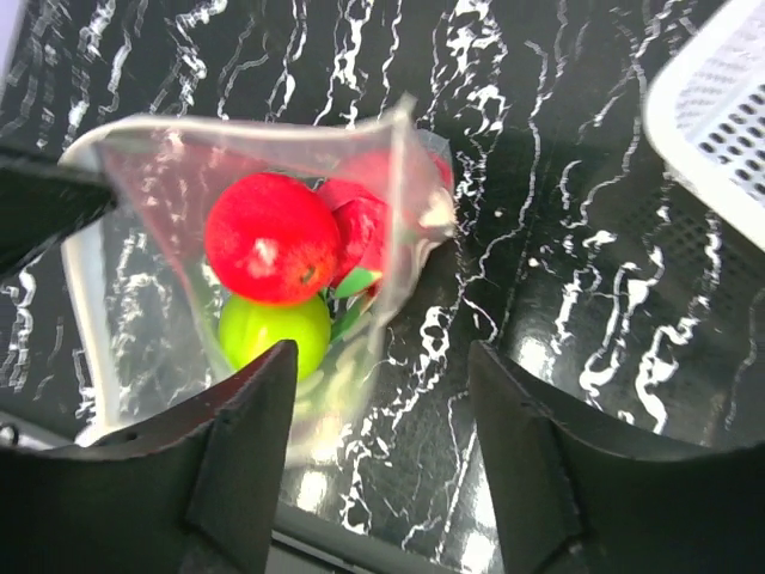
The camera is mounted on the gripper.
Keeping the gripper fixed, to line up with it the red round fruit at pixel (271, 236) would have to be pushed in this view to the right.
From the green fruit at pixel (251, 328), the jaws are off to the right as seen in the photo.
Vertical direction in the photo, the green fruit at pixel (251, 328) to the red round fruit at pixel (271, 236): up.
